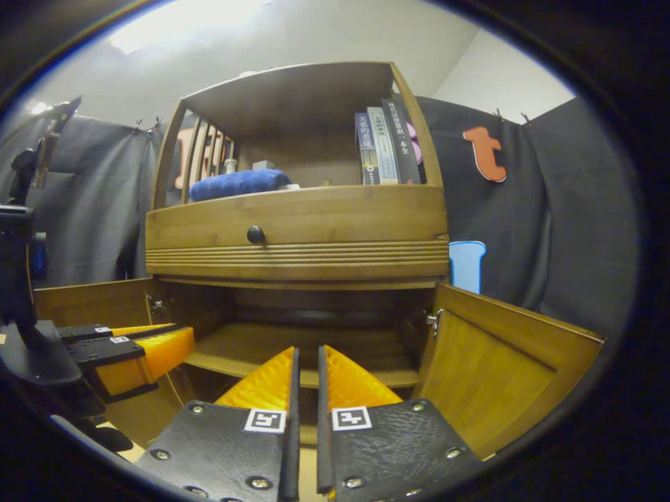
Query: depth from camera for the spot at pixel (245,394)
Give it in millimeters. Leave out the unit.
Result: 78
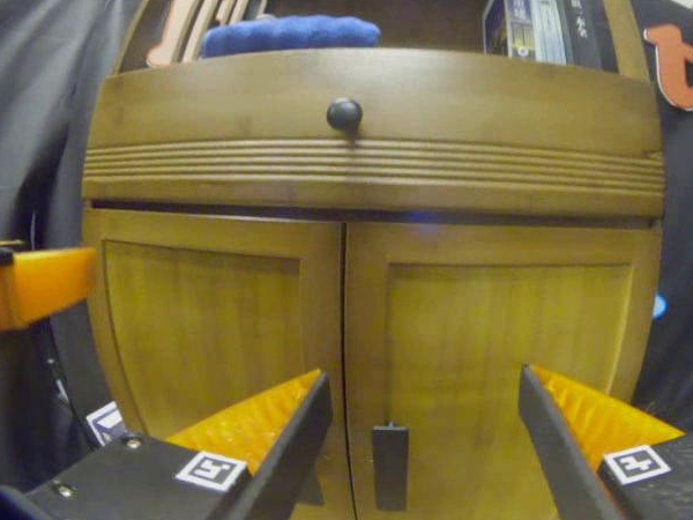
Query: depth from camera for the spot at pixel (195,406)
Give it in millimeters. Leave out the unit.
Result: 309
